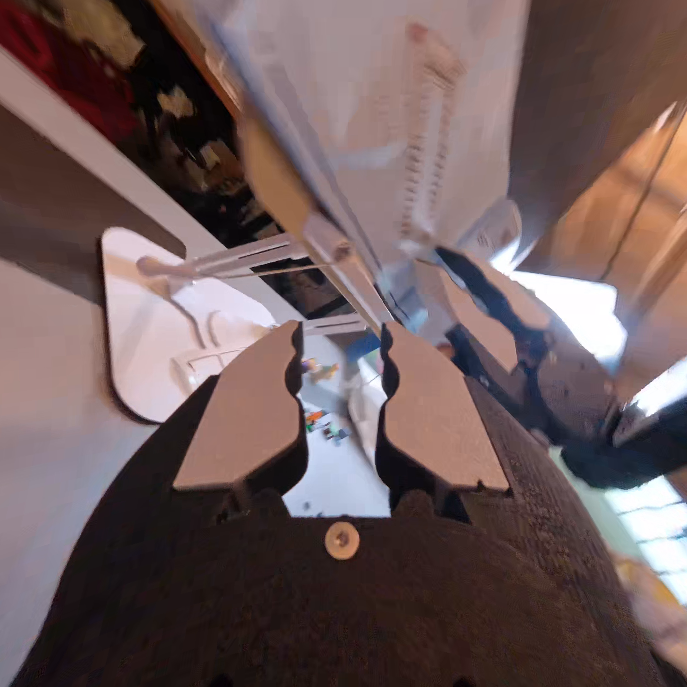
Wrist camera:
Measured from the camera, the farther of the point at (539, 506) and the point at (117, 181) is the point at (117, 181).
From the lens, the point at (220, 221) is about 177 centimetres away.
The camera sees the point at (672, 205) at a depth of 269 centimetres.
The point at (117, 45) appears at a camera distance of 202 centimetres.
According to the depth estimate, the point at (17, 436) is 13 centimetres from the camera.
